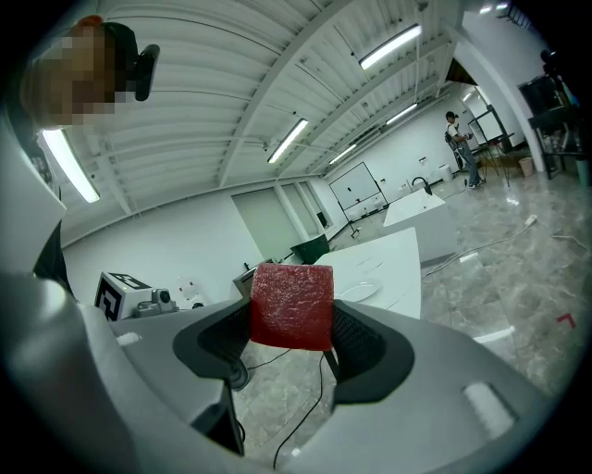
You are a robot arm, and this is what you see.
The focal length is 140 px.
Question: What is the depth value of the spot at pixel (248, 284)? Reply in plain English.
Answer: It's roughly 8.0 ft from the lens.

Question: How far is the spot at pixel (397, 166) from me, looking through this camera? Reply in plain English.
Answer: That's 13.0 ft.

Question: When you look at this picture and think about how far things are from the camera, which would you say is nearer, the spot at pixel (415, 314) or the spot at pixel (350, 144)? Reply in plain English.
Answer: It looks like the spot at pixel (415, 314) is nearer.

